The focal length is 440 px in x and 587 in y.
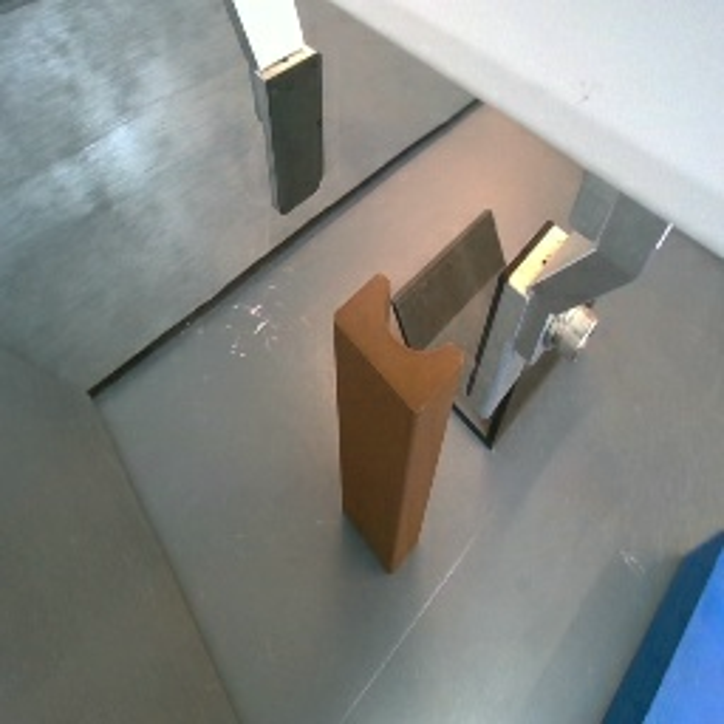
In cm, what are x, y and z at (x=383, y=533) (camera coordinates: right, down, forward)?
(1.7, 7.2, 25.3)

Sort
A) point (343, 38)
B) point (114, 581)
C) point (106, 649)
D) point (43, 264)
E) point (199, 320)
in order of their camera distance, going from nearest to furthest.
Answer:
1. point (106, 649)
2. point (114, 581)
3. point (43, 264)
4. point (199, 320)
5. point (343, 38)

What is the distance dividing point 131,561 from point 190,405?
0.10m

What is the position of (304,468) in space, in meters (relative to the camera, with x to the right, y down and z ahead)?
(-0.035, 0.055, 0.316)

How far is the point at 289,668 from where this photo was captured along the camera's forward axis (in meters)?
0.26

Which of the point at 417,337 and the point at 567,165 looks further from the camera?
the point at 567,165

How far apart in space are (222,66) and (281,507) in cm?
28.2

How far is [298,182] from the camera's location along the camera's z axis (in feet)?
0.48

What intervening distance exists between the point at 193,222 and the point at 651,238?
348mm

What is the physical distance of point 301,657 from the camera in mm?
261

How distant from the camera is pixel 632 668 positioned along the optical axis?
0.25 metres

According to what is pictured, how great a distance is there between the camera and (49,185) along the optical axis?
0.32 metres

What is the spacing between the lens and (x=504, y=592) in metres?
0.28

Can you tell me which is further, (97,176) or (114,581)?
(97,176)

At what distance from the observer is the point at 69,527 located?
25.0 centimetres

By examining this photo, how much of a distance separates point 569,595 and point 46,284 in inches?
15.52

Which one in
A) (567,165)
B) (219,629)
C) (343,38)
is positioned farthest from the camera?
(567,165)

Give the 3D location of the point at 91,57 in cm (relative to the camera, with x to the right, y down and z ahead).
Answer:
(-19.9, -17.5, 33.3)

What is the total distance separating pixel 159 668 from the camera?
0.23 meters

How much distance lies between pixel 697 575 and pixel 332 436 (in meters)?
0.23

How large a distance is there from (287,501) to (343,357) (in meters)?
0.14

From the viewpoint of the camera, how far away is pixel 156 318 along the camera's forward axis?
35.5 centimetres

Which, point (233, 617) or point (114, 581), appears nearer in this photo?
point (114, 581)
